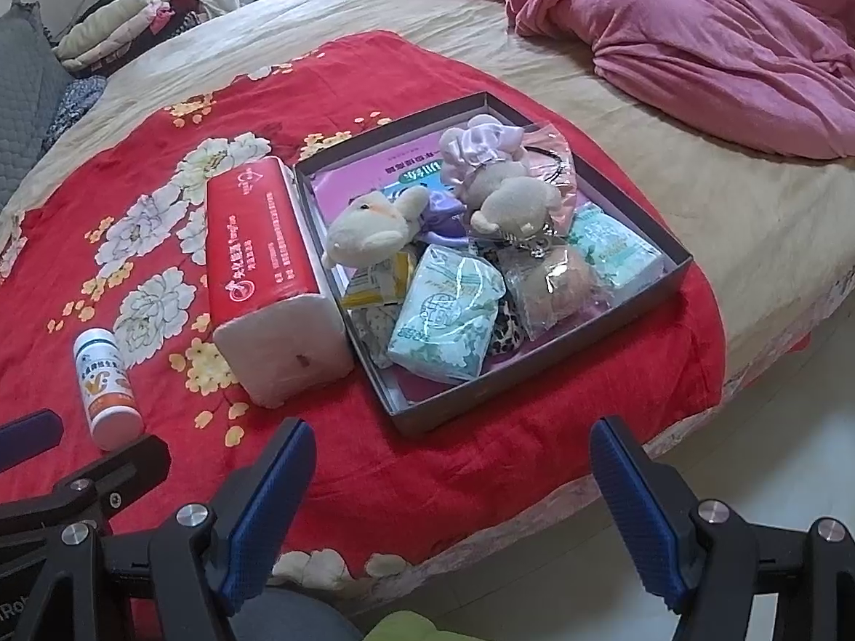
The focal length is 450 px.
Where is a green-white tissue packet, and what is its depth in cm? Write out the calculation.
Location: (446, 319)
Endpoints: (427, 378), (468, 255)
Span in the image = √((468 - 427)² + (378 - 255)²) = 130 px
True span ≈ 8.0 cm
Depth = focal length × true span / span in the image = 450 × 8.0 / 130 = 27.7 cm
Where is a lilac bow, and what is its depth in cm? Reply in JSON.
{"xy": [445, 218], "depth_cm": 28.6}
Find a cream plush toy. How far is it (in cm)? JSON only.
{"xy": [374, 224], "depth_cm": 24.4}
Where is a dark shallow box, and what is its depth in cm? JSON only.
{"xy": [536, 358], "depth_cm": 25.4}
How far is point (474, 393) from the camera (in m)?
0.253
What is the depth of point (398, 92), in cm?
54.4
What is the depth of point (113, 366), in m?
0.290
